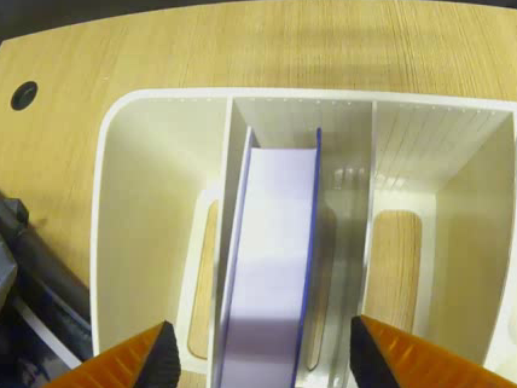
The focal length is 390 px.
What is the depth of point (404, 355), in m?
0.106
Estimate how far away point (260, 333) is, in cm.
12.7
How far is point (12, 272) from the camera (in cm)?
34.6
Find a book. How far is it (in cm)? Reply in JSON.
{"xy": [263, 294], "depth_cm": 13.2}
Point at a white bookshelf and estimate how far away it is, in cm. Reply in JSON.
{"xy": [149, 209], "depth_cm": 30.8}
